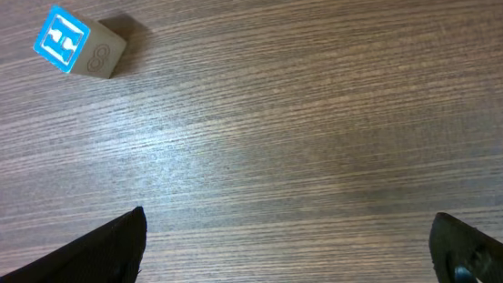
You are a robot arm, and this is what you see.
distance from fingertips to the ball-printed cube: 166 mm
